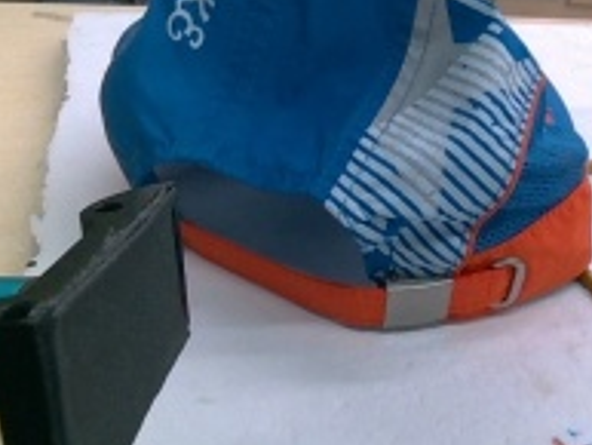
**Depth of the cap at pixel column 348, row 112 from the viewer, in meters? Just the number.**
0.193

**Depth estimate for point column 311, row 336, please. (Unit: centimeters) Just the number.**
20.0

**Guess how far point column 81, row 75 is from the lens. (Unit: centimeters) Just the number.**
35.1

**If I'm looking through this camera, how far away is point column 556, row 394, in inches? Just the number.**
7.3

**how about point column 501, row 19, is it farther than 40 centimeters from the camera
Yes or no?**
No

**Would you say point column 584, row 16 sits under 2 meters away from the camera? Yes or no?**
No

